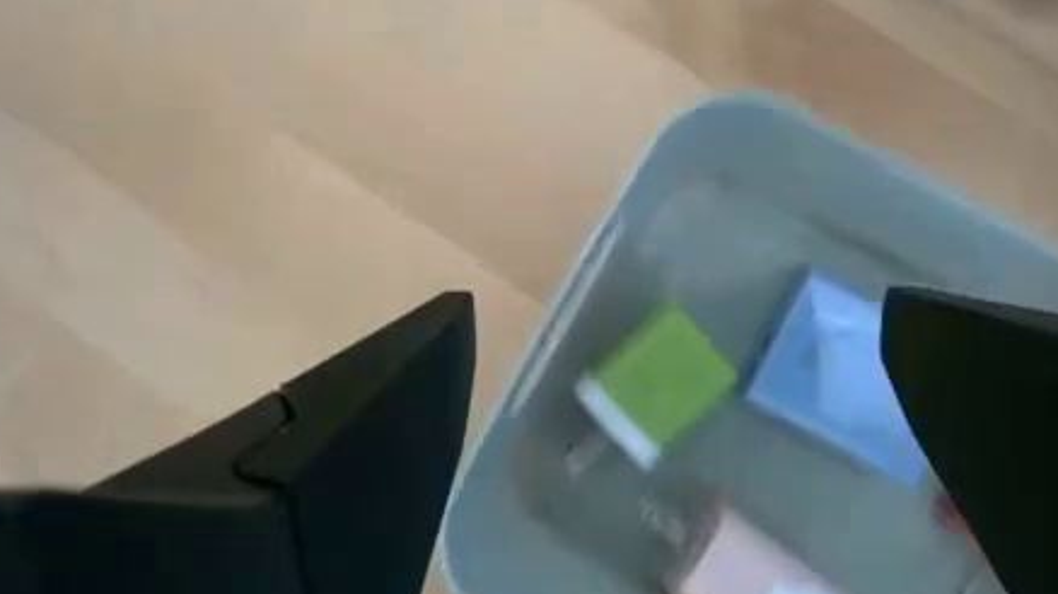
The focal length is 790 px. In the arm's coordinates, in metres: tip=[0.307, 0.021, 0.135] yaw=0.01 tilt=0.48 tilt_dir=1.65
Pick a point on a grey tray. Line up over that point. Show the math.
Grey tray: pixel (619, 278)
Going straight down, the gripper lands at: (667, 307)
Gap right in the picture ≈ -0.015 m
Gap up in the picture ≈ 0.008 m
Picture right, in the arm's axes = (cos(yaw), sin(yaw)) = (cos(0.01), sin(0.01)) = (1.000, 0.010)
Picture up, in the arm's axes = (-sin(yaw), cos(yaw)) = (-0.010, 1.000)
Move = gap right × picture right + gap up × picture up = -0.015 × (1.000, 0.010) + 0.008 × (-0.010, 1.000) = (-0.015, 0.008) m
Target = tip + move = (0.307, 0.021) + (-0.015, 0.008) = (0.292, 0.029) m
Distance to move = √((-0.015)² + 0.008²) = 0.017 m
Already lined up (within 0.02 m)? 0.017 < 0.02, so yes
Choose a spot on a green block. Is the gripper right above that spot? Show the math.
Green block: pixel (658, 375)
Going straight down, the gripper lands at: (667, 307)
Gap right in the picture ≈ -0.002 m
Gap up in the picture ≈ -0.019 m
Picture right, in the arm's axes = (cos(yaw), sin(yaw)) = (cos(0.01), sin(0.01)) = (1.000, 0.010)
Picture up, in the arm's axes = (-sin(yaw), cos(yaw)) = (-0.010, 1.000)
Move = gap right × picture right + gap up × picture up = -0.002 × (1.000, 0.010) + (-0.019) × (-0.010, 1.000) = (-0.002, -0.019) m
Target = tip + move = (0.307, 0.021) + (-0.002, -0.019) = (0.305, 0.002) m
Distance to move = √((-0.002)² + (-0.019)²) = 0.019 m
Lined up (within 0.02 m)? 0.019 < 0.02, so yes
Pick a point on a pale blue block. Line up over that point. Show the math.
Pale blue block: pixel (824, 370)
Going straight down, the gripper lands at: (667, 307)
Gap right in the picture ≈ 0.047 m
Gap up in the picture ≈ -0.018 m
Picture right, in the arm's axes = (cos(yaw), sin(yaw)) = (cos(0.01), sin(0.01)) = (1.000, 0.010)
Picture up, in the arm's axes = (-sin(yaw), cos(yaw)) = (-0.010, 1.000)
Move = gap right × picture right + gap up × picture up = 0.047 × (1.000, 0.010) + (-0.018) × (-0.010, 1.000) = (0.047, -0.018) m
Target = tip + move = (0.307, 0.021) + (0.047, -0.018) = (0.354, 0.003) m
Distance to move = √(0.047² + (-0.018)²) = 0.050 m
Already lined up (within 0.02 m)? 0.050 ≥ 0.02, so no
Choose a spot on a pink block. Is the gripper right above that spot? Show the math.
Pink block: pixel (757, 575)
Going straight down, the gripper lands at: (667, 307)
Gap right in the picture ≈ 0.023 m
Gap up in the picture ≈ -0.070 m
Picture right, in the arm's axes = (cos(yaw), sin(yaw)) = (cos(0.01), sin(0.01)) = (1.000, 0.010)
Picture up, in the arm's axes = (-sin(yaw), cos(yaw)) = (-0.010, 1.000)
Move = gap right × picture right + gap up × picture up = 0.023 × (1.000, 0.010) + (-0.070) × (-0.010, 1.000) = (0.024, -0.070) m
Target = tip + move = (0.307, 0.021) + (0.024, -0.070) = (0.331, -0.049) m
Distance to move = √(0.024² + (-0.070)²) = 0.074 m
Lined up (within 0.02 m)? 0.074 ≥ 0.02, so no
